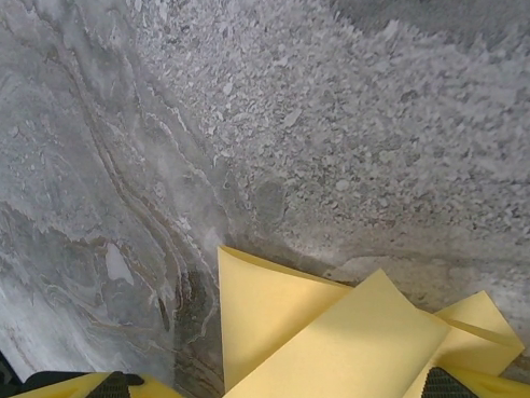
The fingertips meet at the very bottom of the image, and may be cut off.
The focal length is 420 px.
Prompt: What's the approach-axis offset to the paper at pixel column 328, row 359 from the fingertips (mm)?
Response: 7

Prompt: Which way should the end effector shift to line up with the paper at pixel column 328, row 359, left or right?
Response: right

